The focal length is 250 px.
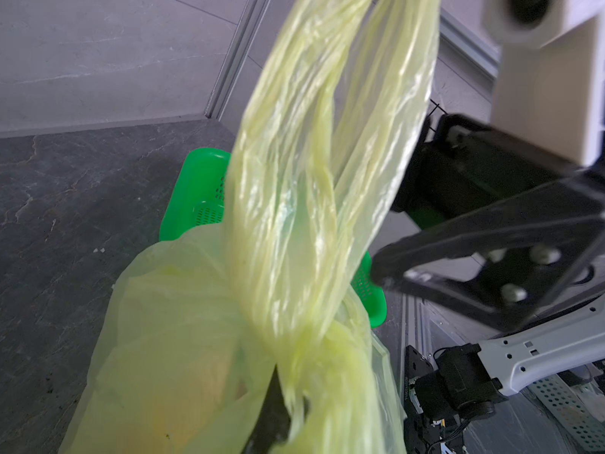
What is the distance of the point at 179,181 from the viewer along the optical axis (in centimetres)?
34.8

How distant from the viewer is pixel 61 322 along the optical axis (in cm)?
26.2

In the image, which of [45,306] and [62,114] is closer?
[45,306]

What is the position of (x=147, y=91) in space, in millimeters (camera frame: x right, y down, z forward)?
(-327, -267, 516)

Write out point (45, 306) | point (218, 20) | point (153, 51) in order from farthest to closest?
point (218, 20) > point (153, 51) > point (45, 306)

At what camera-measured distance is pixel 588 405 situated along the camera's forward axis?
2.358 feet

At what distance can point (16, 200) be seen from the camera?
0.304 metres

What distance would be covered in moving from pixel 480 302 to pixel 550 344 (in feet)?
1.188

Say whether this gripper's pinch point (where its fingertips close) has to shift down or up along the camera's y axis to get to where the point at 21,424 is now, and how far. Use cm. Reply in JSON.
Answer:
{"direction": "down", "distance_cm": 10.6}

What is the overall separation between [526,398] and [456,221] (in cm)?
94.9

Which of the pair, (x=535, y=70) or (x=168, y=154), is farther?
(x=168, y=154)

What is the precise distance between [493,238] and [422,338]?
61.4cm

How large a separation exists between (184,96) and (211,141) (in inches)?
4.64

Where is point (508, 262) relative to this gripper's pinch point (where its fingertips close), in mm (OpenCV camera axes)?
(88, -33, 12)

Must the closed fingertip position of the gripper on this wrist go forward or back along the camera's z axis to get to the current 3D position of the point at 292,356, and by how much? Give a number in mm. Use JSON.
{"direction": "back", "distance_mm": 24}

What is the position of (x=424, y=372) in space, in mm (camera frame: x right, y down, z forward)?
(241, 268, 519)

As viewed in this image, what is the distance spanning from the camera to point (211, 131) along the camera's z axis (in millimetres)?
671

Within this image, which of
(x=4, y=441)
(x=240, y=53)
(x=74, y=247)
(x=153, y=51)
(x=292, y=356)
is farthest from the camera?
(x=240, y=53)

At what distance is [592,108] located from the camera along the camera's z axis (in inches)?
3.78

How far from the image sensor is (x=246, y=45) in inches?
25.29

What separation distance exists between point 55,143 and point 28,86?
0.077 meters

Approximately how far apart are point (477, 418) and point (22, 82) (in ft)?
2.641

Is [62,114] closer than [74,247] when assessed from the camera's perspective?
No

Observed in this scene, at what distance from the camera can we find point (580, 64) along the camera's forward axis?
9.4 cm

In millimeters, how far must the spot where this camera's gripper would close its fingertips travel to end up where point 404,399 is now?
475

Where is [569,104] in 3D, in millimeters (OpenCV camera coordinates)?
(105, -45, 101)

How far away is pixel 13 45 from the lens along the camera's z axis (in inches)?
12.12
